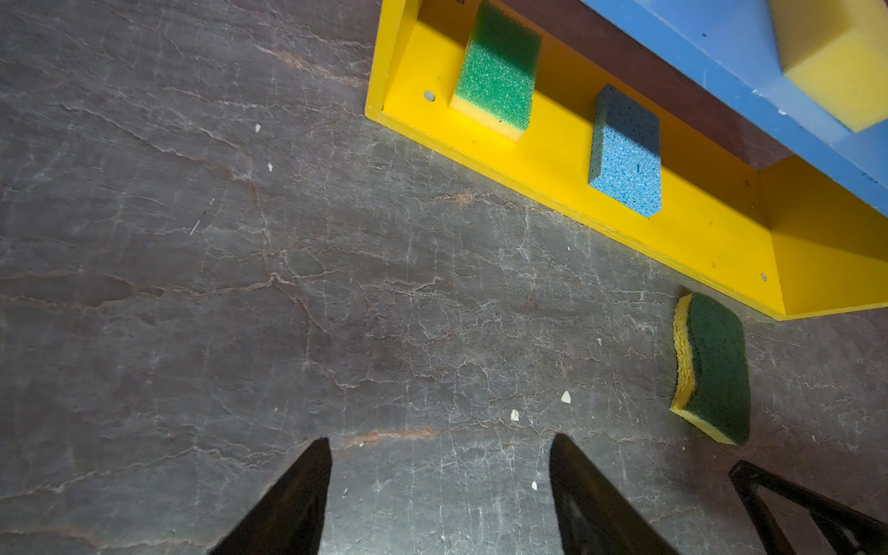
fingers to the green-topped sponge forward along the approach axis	25.4 centimeters
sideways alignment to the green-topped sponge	right: 5.3 centimeters
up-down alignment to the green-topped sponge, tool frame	up: 11.6 centimeters
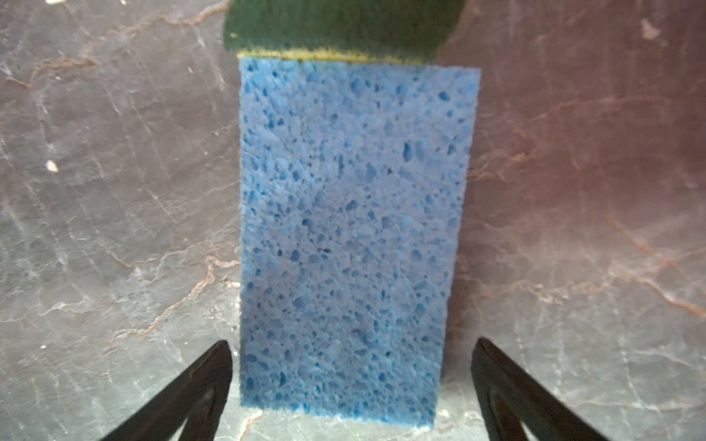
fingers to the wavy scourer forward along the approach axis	2.3 centimeters
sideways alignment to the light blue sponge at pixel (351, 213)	right: 0.3 centimeters
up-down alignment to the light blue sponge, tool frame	up: 5.0 centimeters
